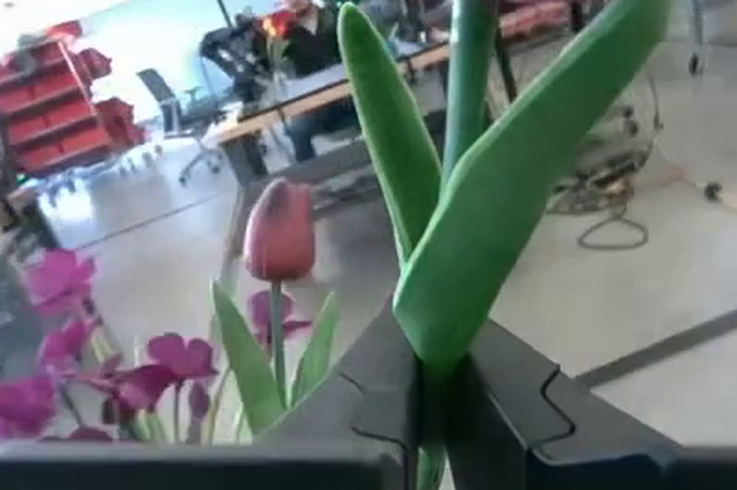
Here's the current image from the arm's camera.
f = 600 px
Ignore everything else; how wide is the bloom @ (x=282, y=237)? 2.8 cm.
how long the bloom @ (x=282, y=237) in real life 4.4 cm.
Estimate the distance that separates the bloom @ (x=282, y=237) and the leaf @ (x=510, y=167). 18.0 cm.
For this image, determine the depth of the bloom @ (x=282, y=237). 24.7 cm.
